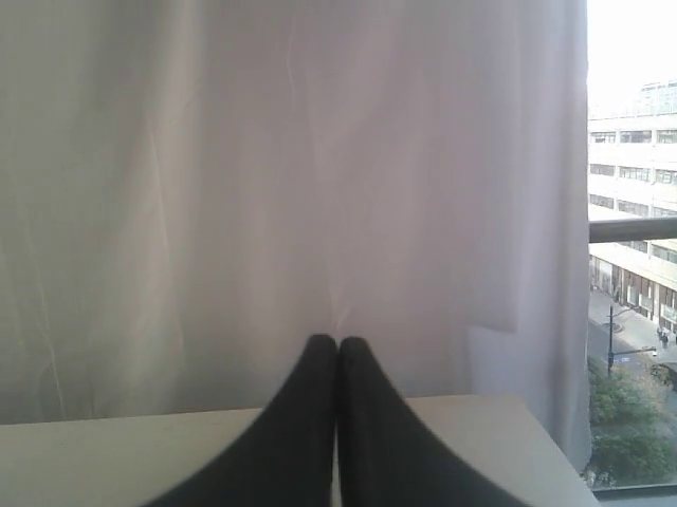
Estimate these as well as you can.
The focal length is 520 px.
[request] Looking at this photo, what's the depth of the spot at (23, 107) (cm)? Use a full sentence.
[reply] Seen from the camera, the spot at (23, 107) lies at a depth of 72 cm.
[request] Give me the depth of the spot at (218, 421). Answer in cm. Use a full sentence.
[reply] The camera sees the spot at (218, 421) at a depth of 78 cm.
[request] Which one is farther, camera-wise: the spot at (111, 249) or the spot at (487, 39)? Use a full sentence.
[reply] When the spot at (111, 249) and the spot at (487, 39) are compared by camera distance, the farther is the spot at (111, 249).
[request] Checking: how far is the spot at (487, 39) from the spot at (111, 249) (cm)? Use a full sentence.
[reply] From the spot at (487, 39) to the spot at (111, 249) it is 61 cm.
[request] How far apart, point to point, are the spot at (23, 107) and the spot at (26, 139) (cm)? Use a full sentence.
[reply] The 3D distance between the spot at (23, 107) and the spot at (26, 139) comes to 5 cm.
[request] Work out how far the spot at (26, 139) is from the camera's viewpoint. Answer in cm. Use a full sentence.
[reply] The spot at (26, 139) sits 73 cm from the camera.
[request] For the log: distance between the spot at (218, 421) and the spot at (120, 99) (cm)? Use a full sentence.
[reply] The straight-line distance between the spot at (218, 421) and the spot at (120, 99) is 48 cm.
